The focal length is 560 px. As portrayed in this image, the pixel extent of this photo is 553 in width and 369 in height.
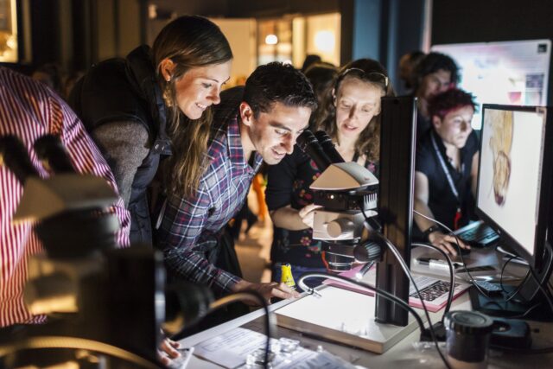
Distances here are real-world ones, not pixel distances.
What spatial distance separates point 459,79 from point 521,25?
4.67 ft

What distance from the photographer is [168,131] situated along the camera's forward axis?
174cm

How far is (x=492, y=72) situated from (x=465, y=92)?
6.85 feet

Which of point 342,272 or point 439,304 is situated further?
point 342,272

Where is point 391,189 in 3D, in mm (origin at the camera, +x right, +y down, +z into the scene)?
(254, 11, 1242)

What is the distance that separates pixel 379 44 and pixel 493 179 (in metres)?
3.86

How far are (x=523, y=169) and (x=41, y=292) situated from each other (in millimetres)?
1140

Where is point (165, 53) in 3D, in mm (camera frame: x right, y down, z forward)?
(-327, -387, 1659)

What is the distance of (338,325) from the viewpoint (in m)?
1.25

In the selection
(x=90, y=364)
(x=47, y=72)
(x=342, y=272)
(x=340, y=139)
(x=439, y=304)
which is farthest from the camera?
(x=47, y=72)

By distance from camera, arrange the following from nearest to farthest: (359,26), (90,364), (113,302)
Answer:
1. (113,302)
2. (90,364)
3. (359,26)

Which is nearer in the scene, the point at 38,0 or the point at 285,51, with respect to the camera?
the point at 38,0

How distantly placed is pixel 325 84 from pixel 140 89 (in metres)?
1.02

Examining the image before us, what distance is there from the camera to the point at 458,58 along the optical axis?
4789mm

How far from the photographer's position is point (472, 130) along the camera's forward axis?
107 inches

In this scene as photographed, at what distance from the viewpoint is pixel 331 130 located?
2.13m

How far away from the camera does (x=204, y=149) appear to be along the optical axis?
5.50 feet

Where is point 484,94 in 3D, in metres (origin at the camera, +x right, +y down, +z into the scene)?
(1.66, -0.72, 4.52)

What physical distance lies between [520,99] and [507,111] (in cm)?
318

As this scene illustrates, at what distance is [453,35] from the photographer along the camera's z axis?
4.93m

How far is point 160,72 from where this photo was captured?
5.45 feet

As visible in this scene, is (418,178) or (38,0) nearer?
(418,178)

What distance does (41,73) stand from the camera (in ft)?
12.7
